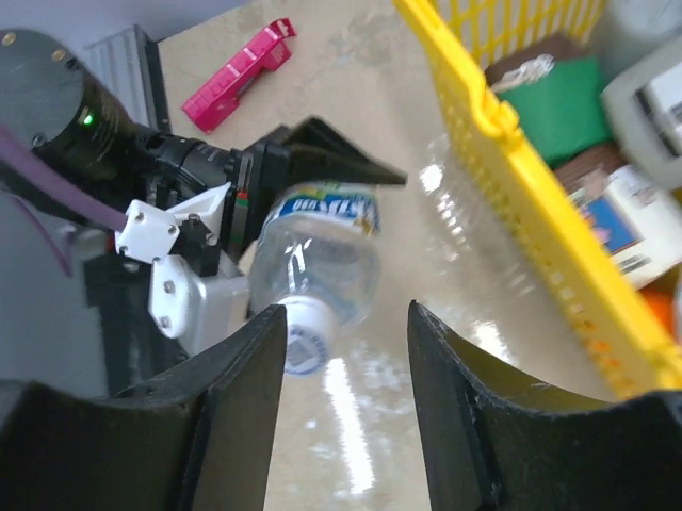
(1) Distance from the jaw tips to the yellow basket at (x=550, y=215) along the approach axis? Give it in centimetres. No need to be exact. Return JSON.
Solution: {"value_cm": 8}
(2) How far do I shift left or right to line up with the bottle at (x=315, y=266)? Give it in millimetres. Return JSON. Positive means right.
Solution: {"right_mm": -14}
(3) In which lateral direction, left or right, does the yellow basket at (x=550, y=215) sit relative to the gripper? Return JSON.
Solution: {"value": "right"}
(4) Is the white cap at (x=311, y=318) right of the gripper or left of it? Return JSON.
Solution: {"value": "left"}
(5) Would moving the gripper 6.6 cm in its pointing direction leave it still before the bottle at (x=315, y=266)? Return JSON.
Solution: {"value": false}
